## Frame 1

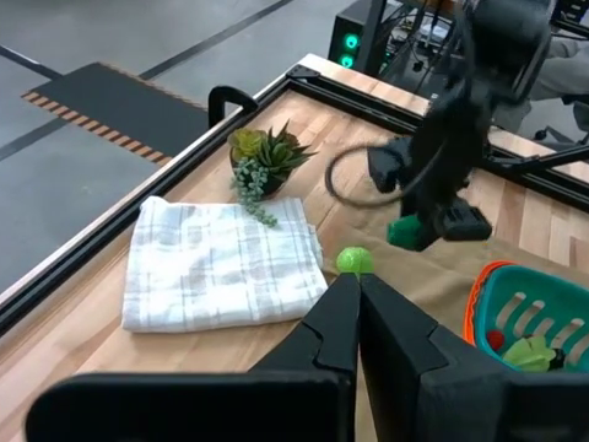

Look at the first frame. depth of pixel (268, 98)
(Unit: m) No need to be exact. approximately 0.8 m
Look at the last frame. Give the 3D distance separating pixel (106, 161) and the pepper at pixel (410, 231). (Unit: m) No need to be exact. approximately 1.8 m
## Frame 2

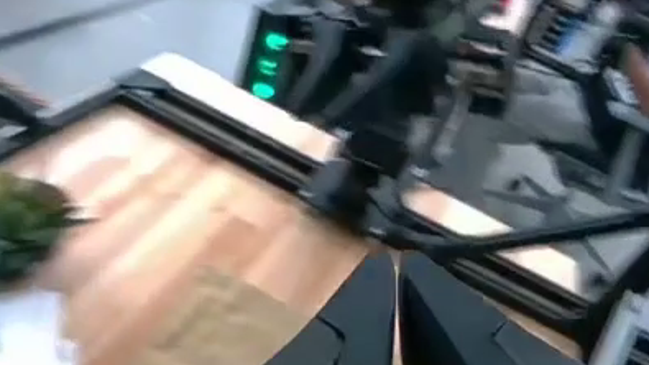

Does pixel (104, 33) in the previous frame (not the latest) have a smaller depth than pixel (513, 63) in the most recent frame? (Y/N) N
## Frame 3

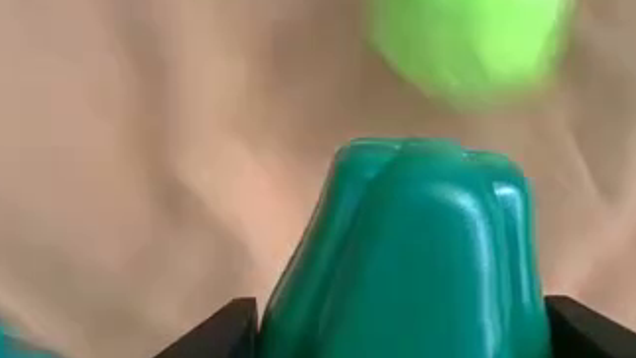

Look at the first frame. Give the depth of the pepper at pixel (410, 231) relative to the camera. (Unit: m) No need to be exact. approximately 0.5 m
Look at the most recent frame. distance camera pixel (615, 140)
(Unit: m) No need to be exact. approximately 0.2 m
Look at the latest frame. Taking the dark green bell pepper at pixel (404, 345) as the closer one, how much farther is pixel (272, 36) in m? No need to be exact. approximately 0.1 m
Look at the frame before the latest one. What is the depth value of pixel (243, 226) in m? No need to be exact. approximately 0.7 m
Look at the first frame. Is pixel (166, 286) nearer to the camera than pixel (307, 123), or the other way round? pixel (166, 286)
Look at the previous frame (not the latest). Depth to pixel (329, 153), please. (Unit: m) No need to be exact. approximately 0.8 m
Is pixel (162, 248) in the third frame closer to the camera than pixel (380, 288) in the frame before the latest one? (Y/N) N
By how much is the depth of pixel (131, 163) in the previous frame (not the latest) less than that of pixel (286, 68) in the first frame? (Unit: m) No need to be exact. 2.0 m
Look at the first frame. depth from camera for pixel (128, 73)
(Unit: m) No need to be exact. approximately 2.4 m
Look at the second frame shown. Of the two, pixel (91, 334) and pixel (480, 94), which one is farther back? pixel (91, 334)
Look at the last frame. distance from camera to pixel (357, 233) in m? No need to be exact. approximately 0.1 m
